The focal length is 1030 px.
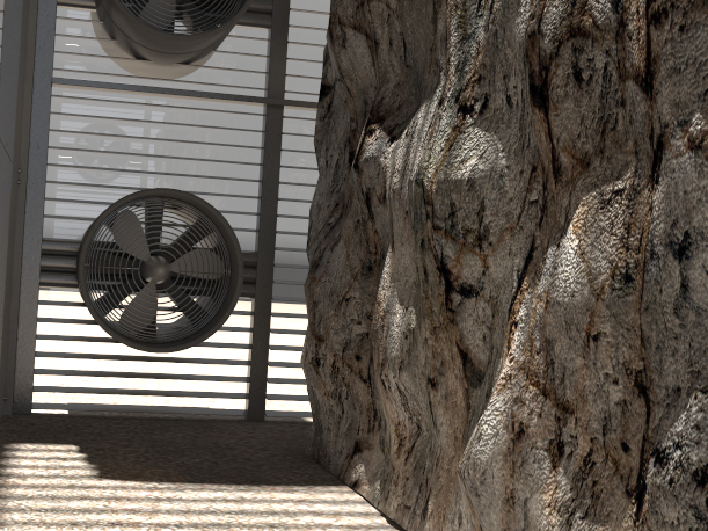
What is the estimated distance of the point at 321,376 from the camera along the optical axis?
878cm

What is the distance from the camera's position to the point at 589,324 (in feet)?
15.6

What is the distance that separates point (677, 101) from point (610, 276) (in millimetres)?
852

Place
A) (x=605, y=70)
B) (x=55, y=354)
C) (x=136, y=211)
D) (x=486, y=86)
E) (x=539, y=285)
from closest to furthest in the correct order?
(x=605, y=70) → (x=539, y=285) → (x=486, y=86) → (x=136, y=211) → (x=55, y=354)

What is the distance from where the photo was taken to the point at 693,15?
412 centimetres

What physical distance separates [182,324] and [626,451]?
634 centimetres

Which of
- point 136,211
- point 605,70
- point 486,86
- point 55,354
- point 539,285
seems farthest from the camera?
point 55,354

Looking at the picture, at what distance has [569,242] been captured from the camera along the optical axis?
4.98 metres

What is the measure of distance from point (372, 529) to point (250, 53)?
6.17 meters

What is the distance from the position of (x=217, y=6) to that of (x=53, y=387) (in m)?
4.40

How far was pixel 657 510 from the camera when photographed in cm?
423

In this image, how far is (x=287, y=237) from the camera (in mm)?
11713

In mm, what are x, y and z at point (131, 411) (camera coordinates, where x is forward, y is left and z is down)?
(11033, 2420, 1584)

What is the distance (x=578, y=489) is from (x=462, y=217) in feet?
5.95

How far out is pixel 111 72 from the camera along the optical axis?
439 inches

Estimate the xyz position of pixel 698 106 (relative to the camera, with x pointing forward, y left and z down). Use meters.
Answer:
(4.05, -1.31, -0.61)

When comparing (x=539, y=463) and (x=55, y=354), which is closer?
(x=539, y=463)

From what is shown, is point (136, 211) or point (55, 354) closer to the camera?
point (136, 211)

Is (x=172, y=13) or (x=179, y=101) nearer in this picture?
(x=172, y=13)

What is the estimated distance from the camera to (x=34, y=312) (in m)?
10.8

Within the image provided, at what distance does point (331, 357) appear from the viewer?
8.64 m

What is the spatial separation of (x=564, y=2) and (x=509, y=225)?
1.23m

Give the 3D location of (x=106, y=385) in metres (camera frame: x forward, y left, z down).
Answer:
(11.15, 2.73, 1.32)
